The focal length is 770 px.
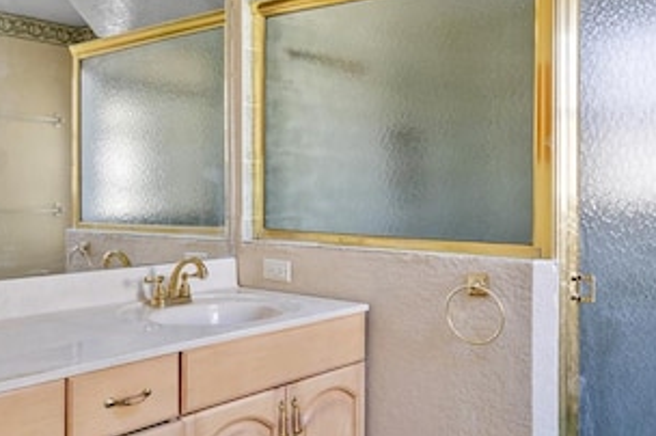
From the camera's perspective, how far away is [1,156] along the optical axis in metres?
1.99

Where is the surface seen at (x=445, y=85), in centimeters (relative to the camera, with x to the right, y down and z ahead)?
(34, -40, 233)

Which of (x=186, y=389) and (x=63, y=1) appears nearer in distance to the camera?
(x=186, y=389)

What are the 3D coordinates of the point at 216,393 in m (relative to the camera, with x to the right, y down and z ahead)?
(-0.28, 0.43, 1.87)

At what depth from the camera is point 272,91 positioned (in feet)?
8.79

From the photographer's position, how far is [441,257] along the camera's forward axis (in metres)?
2.27

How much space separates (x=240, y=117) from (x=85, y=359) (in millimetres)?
1264

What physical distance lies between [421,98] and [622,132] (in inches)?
22.0

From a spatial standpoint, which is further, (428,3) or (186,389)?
(428,3)

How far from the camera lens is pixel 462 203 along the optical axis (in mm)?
2300

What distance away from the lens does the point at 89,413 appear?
1538mm

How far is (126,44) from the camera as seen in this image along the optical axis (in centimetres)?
233

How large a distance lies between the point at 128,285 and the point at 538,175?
1.24 meters

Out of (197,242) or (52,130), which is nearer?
(52,130)

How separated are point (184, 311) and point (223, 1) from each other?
1096mm

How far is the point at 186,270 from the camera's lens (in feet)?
8.16

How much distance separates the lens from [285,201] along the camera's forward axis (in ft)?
8.78

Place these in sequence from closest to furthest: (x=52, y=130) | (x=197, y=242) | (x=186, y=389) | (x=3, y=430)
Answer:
(x=3, y=430) → (x=186, y=389) → (x=52, y=130) → (x=197, y=242)

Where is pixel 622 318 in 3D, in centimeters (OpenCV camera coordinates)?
(79, 27, 222)

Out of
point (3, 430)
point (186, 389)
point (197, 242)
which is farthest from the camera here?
point (197, 242)

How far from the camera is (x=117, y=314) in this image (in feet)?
6.95

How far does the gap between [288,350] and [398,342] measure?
411mm

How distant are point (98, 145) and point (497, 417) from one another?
1.38 m
